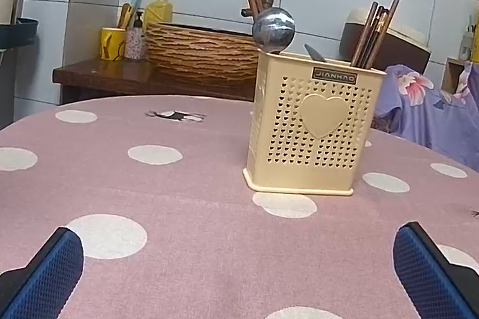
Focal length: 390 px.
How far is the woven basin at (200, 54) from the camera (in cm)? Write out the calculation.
Physical size ~ 13.6 cm
Opposite edges: (197, 80), (204, 28)
Size in pixels = sqrt((204 - 197)**2 + (80 - 28)**2) = 52 px
Depth = focal length * physical size / size in pixels = 390 * 13.6 / 52 = 102.0 cm
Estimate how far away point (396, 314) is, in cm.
24.7
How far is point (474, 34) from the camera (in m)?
1.186
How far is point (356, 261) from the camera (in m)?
0.317
